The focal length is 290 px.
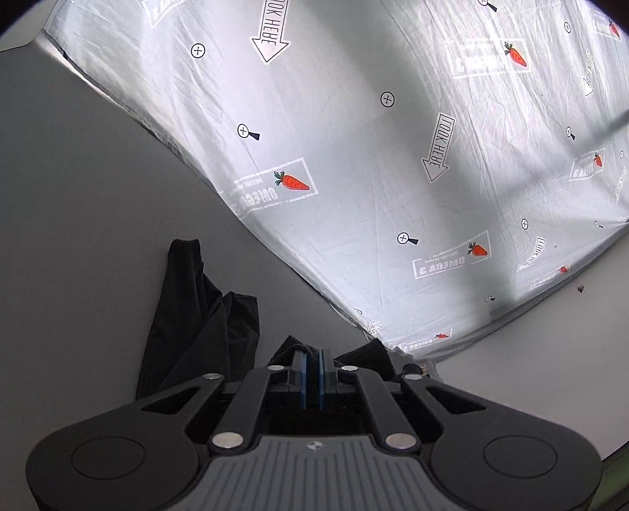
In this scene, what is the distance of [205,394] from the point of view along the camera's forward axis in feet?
0.260

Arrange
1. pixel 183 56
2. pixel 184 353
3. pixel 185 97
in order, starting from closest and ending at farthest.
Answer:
pixel 184 353, pixel 183 56, pixel 185 97

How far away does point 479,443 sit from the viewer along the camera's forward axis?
0.053m

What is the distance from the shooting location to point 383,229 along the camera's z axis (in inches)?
24.41

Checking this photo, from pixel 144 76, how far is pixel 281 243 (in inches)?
18.97

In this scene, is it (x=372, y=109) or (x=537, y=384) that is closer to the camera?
(x=372, y=109)

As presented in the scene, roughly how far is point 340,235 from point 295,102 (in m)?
0.300

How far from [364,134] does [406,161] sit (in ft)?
0.340

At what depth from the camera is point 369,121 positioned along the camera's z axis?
18.12 inches

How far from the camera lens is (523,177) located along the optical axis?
1.824 feet

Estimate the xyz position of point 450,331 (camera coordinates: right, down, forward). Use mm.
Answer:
(503, 176, 1000)

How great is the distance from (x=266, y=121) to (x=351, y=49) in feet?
0.656

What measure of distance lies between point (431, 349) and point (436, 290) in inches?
16.24

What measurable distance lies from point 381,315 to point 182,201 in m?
0.651

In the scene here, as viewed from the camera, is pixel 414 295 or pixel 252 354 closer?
pixel 252 354

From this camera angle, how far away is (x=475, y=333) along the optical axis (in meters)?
1.021

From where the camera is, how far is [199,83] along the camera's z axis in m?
0.403

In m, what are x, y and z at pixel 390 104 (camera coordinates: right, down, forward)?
(0.136, -0.322, 0.441)

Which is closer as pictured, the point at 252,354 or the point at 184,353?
the point at 184,353

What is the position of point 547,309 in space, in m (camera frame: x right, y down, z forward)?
(0.913, 0.099, 0.883)

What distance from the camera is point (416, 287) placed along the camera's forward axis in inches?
30.37

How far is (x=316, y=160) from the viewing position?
20.08 inches

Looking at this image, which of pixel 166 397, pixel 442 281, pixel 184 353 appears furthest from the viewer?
pixel 442 281
